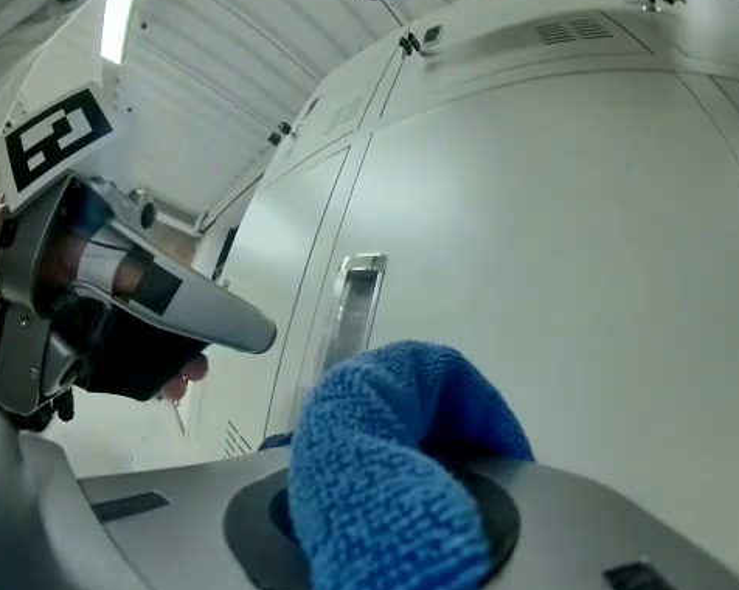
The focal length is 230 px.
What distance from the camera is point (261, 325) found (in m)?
0.130

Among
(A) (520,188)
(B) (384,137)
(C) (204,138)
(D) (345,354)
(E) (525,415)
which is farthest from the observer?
(C) (204,138)

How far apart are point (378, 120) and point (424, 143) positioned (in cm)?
9.8

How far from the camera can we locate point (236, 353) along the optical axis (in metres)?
0.249

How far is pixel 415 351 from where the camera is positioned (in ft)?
0.218

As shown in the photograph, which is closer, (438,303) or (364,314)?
(438,303)

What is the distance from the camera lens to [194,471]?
0.045 meters

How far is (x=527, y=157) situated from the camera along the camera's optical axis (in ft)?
0.347

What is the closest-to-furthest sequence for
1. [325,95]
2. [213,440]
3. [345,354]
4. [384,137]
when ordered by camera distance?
[345,354], [384,137], [213,440], [325,95]

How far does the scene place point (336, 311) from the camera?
159 millimetres

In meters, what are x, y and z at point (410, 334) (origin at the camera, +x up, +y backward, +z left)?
(-0.020, -0.118, -0.021)

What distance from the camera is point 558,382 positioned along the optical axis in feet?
0.230

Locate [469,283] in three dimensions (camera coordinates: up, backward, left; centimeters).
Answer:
(0.6, -10.7, -4.8)

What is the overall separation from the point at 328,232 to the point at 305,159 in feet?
0.630

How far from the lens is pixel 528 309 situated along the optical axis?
8.6 cm

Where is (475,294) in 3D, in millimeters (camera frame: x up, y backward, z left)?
(1, -103, -49)

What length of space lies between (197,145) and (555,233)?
329.9cm

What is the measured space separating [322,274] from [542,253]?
148 millimetres

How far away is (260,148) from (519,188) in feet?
9.319

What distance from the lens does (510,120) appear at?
0.392 ft

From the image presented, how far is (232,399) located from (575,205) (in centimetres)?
33.2

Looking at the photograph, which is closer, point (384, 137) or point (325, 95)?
point (384, 137)

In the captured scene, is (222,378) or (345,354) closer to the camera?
(345,354)
